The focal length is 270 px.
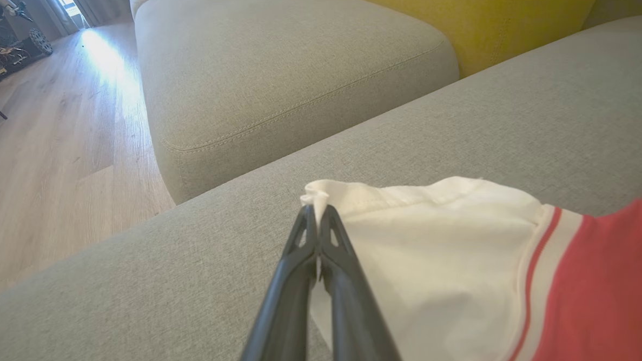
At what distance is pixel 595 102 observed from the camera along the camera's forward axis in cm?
24.0

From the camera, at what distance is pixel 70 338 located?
16.8 centimetres

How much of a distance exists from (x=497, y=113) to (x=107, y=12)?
352.8 cm

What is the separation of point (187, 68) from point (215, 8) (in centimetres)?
34.7

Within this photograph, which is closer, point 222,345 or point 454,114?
point 222,345

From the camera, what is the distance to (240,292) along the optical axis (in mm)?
168

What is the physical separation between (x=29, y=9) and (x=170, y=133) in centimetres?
327.1

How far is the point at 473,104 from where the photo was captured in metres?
0.276

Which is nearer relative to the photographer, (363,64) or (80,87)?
(363,64)

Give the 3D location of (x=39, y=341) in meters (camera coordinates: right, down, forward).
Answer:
(-0.202, 0.116, 0.170)

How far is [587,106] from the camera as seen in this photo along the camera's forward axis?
0.238 m

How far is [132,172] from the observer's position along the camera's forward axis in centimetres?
88.6

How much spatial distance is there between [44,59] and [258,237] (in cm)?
300.5

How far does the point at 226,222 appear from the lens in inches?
8.56

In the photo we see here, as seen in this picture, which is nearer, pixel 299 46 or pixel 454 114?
pixel 454 114

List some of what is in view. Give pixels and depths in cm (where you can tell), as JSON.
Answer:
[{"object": "garment", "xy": [446, 265]}, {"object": "grey sofa seat", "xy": [132, 308], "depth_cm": 17.5}, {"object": "pale wooden floor", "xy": [36, 162], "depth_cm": 100.1}]

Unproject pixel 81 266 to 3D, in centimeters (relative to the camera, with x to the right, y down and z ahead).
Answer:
(-20.9, 7.5, 21.8)

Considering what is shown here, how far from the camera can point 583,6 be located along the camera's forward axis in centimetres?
49.7
